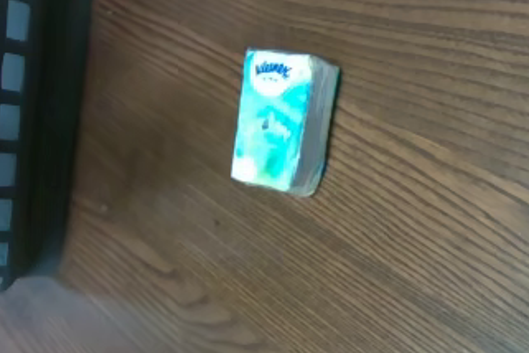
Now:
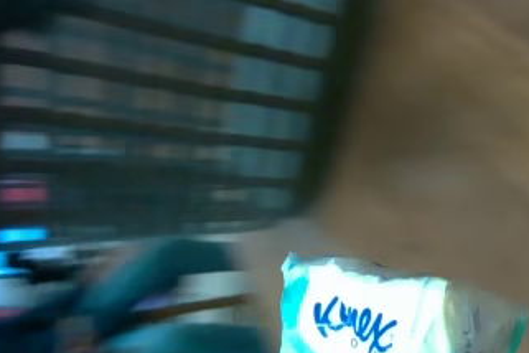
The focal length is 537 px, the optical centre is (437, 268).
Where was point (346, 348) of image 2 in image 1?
moved
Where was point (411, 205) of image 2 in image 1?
[163, 235]
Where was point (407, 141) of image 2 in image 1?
[146, 170]
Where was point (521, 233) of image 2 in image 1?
[277, 236]
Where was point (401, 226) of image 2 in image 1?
[157, 259]
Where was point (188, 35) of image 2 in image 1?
out of view
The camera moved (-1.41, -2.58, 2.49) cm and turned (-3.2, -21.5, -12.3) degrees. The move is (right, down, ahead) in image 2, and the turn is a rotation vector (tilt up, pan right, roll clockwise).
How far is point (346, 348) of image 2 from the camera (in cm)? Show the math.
Match in image 1: it moved, so can't triangulate
Depth by eye ≈ 9.7 cm
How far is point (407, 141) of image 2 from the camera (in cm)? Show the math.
Match in image 1: (146, 170)
Lens distortion: small
Without the rotation = (146, 170) rotated by (3.2, 21.5, 12.3) degrees = (395, 117)
Disparity in y = 117 − 141 = -24 px
Pixels from centre = 117 − 268 = -151 px
Depth = (focal length × move down − pixels from centre × move ahead) ÷ disparity = (537 × (-2.58) − (-151) × 2.49) ÷ (-24) = (-1385.46 − (-375.99)) ÷ (-24) = -1009.47 ÷ (-24) = 42.1 cm
